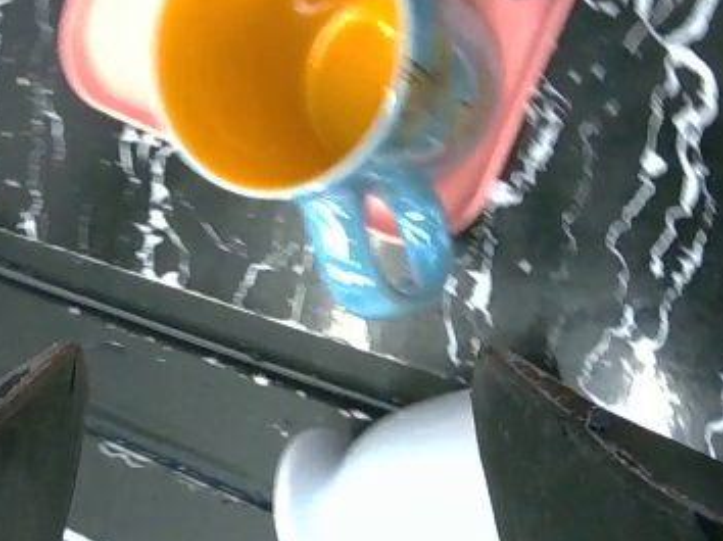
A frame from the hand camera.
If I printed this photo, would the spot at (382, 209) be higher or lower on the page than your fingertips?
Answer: higher
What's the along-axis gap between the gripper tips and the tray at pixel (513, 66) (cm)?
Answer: approximately 17.2cm
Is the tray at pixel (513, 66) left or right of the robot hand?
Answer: right
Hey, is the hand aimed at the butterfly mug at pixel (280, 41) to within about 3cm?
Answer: no
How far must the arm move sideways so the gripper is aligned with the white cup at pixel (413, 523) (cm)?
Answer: right by 4.4cm
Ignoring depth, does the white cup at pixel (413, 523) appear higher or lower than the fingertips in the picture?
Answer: lower
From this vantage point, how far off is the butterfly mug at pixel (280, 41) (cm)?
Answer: approximately 29.5cm
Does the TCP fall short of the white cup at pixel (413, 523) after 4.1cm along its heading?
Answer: no
